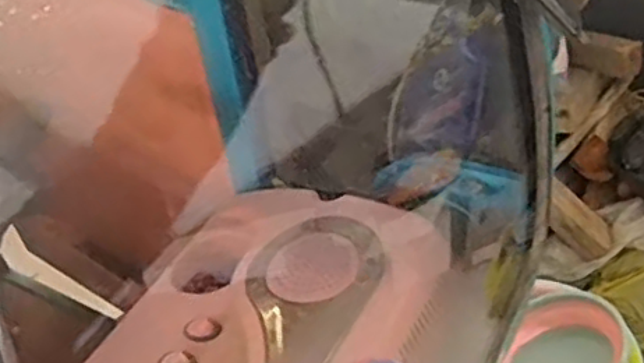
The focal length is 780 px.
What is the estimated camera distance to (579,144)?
5.312ft

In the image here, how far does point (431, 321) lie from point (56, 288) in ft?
3.180

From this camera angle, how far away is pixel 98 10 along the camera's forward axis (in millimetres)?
799

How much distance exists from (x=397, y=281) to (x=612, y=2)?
4.022 feet

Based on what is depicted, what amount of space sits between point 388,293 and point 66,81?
0.470 meters

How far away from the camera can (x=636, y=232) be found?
5.064ft

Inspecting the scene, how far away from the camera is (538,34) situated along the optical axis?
0.513 meters

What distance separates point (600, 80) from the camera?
161.7 cm

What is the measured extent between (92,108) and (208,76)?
0.710ft

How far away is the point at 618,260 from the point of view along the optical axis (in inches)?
60.27

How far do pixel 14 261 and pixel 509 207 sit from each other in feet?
3.432

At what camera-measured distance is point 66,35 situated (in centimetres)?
84.0

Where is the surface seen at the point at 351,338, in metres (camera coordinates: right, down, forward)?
(0.024, 0.123, 0.599)

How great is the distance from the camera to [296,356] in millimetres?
585

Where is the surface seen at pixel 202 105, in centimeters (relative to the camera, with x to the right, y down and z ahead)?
(-11.6, -7.4, 79.0)

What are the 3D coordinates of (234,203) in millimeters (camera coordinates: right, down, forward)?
(-83, 22, 768)

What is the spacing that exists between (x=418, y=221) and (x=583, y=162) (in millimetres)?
1068

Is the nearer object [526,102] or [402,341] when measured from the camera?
[526,102]

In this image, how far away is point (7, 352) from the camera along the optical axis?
20.45 inches
